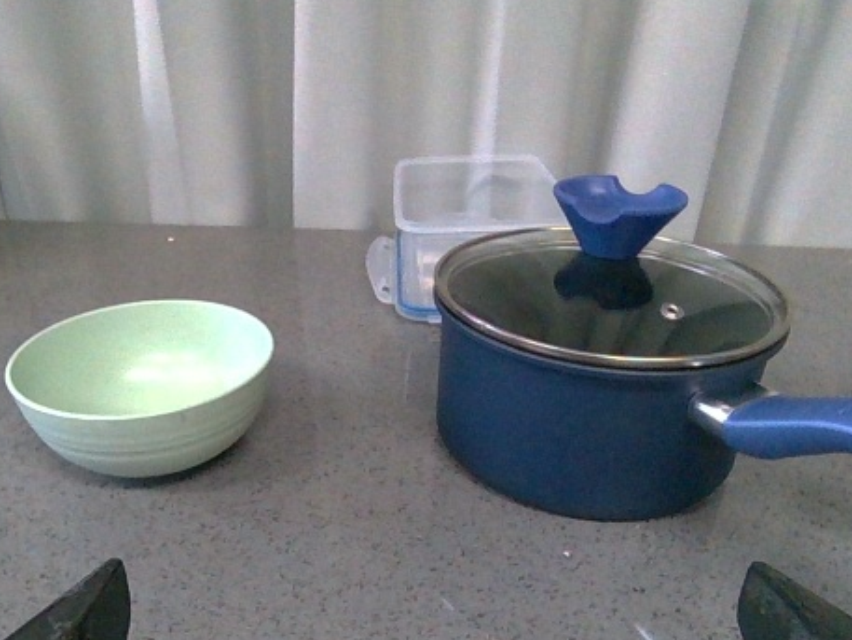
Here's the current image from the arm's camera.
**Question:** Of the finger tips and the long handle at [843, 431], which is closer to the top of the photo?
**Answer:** the long handle at [843, 431]

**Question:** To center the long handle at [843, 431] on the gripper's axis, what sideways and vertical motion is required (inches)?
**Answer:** 6.3 inches right; 2.5 inches down

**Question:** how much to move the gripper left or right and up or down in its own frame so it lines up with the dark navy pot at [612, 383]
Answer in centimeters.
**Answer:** 9.4 centimeters right; 7.0 centimeters down

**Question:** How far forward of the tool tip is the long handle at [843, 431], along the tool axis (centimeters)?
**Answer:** 14.2 centimeters

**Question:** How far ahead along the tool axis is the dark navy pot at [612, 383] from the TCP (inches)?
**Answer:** 7.6 inches

